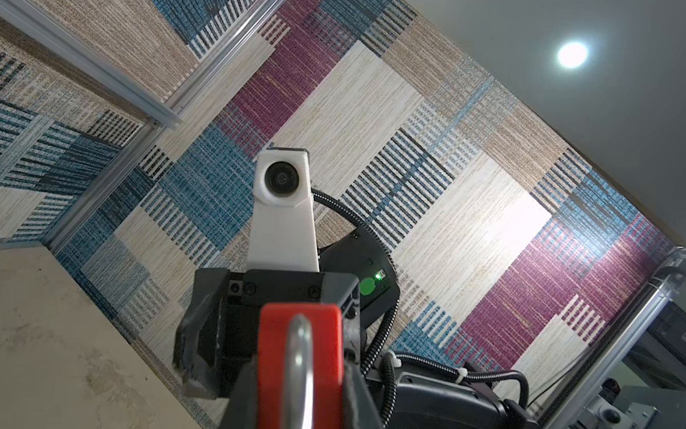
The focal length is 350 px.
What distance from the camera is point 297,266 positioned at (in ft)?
0.725

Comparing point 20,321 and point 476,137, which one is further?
point 476,137

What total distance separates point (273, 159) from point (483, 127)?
69.1 centimetres

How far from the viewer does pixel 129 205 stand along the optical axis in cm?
76.5

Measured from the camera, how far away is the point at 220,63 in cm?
75.9

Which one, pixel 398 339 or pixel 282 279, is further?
pixel 398 339

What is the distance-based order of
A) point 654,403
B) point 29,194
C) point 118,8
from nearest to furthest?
1. point 118,8
2. point 29,194
3. point 654,403

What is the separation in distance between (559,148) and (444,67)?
0.978 feet

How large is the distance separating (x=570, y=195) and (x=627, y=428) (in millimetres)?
427

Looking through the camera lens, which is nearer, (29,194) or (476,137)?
(29,194)

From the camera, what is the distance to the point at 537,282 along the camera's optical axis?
804 mm

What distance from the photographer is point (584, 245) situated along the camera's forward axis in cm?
81.0

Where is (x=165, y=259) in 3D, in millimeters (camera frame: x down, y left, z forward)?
(95, 411, 769)

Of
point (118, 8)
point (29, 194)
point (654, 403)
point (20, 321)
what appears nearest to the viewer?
point (118, 8)

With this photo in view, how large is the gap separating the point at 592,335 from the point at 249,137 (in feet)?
2.762

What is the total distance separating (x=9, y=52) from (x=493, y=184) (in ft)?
2.868

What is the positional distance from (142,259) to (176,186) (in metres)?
0.176

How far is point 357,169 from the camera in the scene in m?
0.781

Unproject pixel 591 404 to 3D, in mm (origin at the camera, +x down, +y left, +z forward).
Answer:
(352, -493, 787)

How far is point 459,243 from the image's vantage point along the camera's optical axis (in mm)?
792

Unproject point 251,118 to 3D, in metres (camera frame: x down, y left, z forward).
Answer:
(-0.210, 0.215, 0.776)

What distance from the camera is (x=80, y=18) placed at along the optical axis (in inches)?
17.56

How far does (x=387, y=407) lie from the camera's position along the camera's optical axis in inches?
12.92
